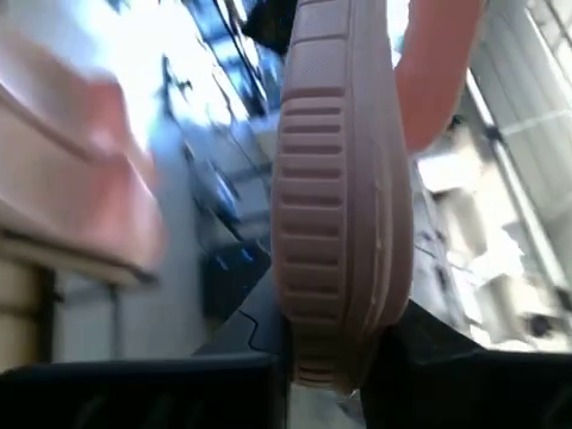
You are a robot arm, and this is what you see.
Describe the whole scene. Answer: A pink piece of footwear with a ridged edge is held upright by a dark gripper at the bottom of the view. Another pink object is blurred on the left. The background is a bright, cluttered room smeared by motion, with dark shapes and pale items that are hard to make out.
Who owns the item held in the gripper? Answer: I can't tell who owns it from the photo.
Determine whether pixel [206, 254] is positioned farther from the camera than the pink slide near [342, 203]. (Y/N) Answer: Y
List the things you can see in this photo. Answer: Pink ridged footwear, black gripper, blurry pink object, blurred room background
